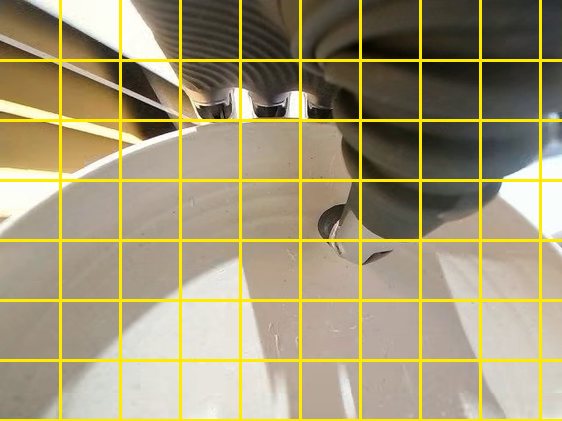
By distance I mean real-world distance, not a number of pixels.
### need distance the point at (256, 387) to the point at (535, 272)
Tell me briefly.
Estimated: 0.119 m.

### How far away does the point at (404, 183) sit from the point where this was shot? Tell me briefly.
Somewhere near 0.064 m.

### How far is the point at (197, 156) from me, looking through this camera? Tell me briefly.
Maybe 0.111 m.

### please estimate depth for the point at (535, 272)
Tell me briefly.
That's 0.110 m.

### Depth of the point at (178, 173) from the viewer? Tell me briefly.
Looks like 0.111 m.

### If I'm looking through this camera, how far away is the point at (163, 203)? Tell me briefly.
Around 0.115 m.

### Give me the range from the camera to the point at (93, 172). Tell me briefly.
That's 0.097 m.

